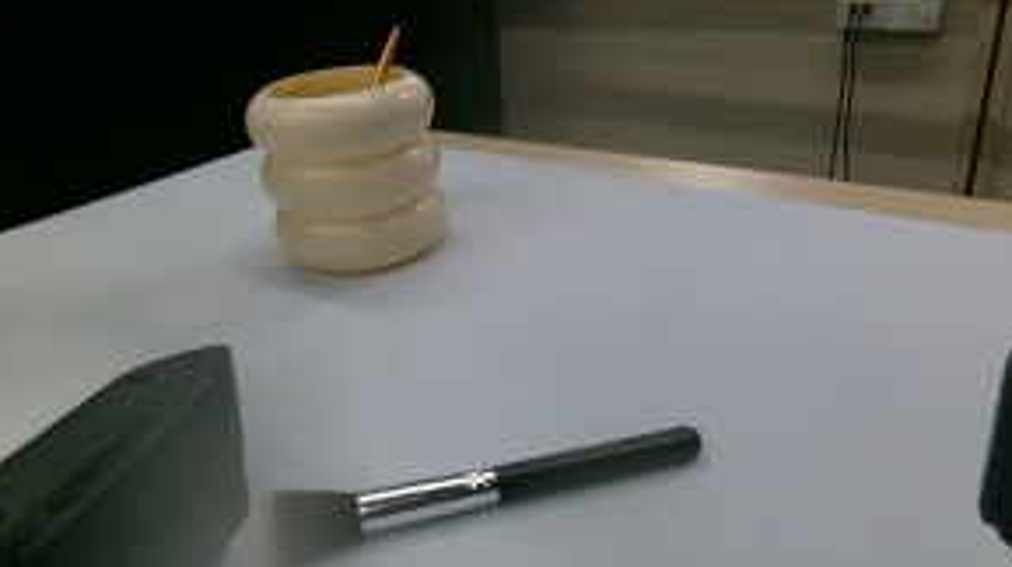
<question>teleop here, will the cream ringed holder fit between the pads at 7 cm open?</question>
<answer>no</answer>
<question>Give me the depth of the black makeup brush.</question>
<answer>~25.2 cm</answer>
